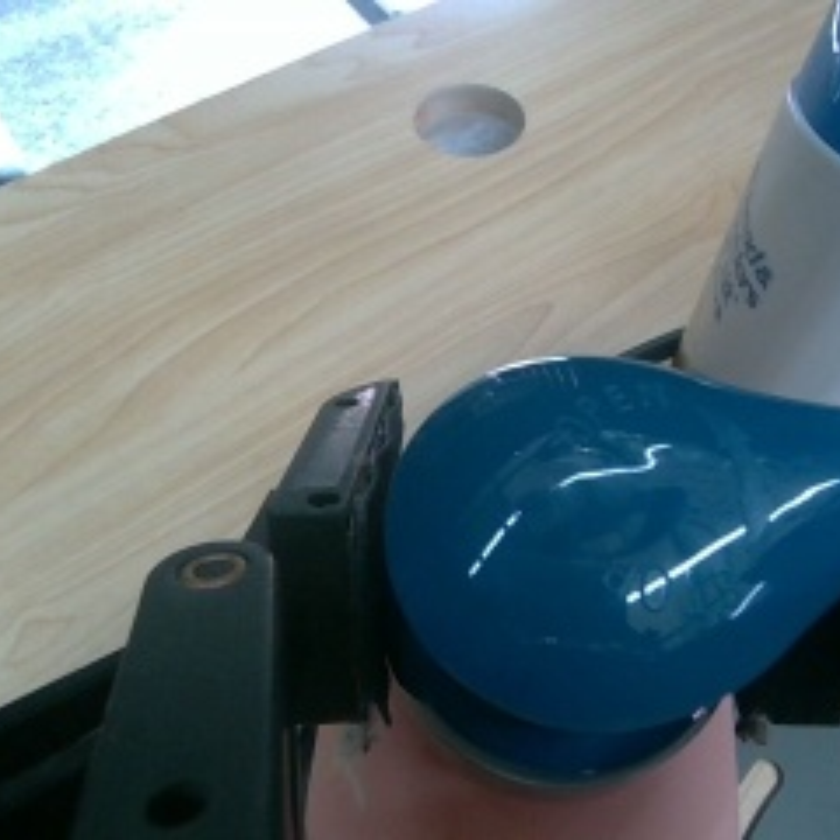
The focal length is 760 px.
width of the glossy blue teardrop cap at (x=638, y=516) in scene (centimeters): 4
